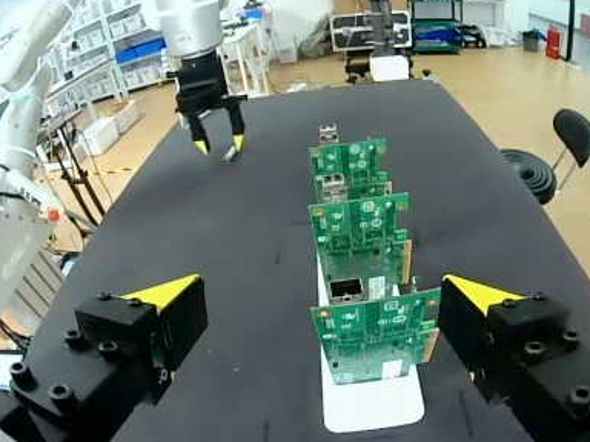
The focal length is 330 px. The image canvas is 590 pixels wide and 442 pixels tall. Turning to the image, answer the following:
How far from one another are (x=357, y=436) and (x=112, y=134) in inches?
134.93

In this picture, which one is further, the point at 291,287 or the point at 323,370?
the point at 291,287

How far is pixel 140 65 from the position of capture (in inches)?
158.35

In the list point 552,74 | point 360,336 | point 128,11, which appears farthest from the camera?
point 128,11

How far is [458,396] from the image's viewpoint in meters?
0.217

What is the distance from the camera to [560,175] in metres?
1.332

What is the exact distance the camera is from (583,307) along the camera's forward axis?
22.6cm

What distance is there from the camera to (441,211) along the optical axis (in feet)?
1.261

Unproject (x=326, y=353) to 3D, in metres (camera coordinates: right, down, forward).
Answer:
(0.017, 0.083, 0.188)

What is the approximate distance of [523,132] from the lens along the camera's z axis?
1.709m

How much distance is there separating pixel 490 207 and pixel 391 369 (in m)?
0.272

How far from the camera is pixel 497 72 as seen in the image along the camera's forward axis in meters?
2.537

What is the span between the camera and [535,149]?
156.4 centimetres

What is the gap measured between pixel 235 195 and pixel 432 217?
287mm

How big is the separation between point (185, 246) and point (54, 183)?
118.73 inches

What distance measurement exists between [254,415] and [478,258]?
277mm

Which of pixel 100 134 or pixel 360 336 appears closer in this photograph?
pixel 360 336

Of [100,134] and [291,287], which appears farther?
[100,134]

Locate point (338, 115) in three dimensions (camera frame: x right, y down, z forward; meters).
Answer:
(0.088, -0.216, 0.637)

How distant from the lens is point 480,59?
2886mm

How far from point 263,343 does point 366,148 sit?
206mm

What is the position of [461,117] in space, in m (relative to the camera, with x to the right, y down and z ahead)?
(0.325, -0.196, 0.551)

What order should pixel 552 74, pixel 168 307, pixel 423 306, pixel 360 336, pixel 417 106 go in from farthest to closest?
pixel 552 74, pixel 417 106, pixel 360 336, pixel 423 306, pixel 168 307
